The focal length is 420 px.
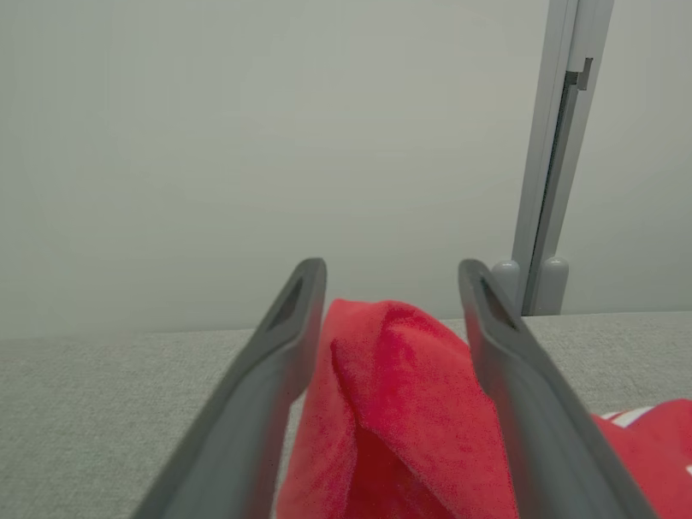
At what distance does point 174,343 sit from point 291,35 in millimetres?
323

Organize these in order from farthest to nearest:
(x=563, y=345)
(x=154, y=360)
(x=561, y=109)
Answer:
(x=561, y=109)
(x=154, y=360)
(x=563, y=345)

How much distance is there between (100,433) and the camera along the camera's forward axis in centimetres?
25.9

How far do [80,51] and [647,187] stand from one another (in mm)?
682

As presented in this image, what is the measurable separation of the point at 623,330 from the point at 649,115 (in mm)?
311

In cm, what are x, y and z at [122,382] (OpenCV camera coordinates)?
(-14.5, 8.0, 29.6)

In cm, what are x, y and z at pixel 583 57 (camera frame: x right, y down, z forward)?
(26.0, -22.3, 41.8)

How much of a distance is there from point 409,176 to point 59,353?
37.6 cm

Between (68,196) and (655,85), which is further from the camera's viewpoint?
(68,196)

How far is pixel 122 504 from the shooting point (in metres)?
0.217

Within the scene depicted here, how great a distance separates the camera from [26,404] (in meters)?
0.288

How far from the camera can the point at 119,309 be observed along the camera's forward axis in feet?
2.214

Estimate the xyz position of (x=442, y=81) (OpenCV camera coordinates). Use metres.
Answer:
(0.106, -0.197, 0.443)

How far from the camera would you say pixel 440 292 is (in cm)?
59.3

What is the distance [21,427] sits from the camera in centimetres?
27.0

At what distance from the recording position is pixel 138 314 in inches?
26.63

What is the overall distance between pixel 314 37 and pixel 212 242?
0.969 feet

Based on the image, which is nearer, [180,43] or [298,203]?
[180,43]

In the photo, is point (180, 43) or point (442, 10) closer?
point (442, 10)

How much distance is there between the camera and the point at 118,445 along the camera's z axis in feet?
0.818

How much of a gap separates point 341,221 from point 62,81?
13.64 inches

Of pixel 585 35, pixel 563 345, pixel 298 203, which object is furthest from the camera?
pixel 298 203

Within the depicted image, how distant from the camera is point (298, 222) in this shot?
55.6cm
